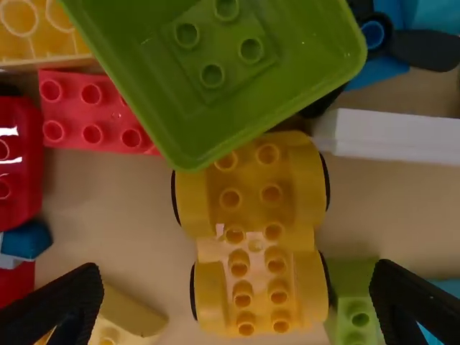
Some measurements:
The yellow block at (x=251, y=210) sits 2.8 centimeters from the gripper's fingertips.
From the hand's current position, the studded red block at (x=87, y=114) is to the left.
Measured at the fingertips, my distance to the green block at (x=210, y=72) is 7.2 centimeters.
To be aimed dead at the studded red block at (x=87, y=114), I should move in my camera view up.
Measured along the approach axis, the fingertips are short of the studded red block at (x=87, y=114) by 4.7 centimeters.
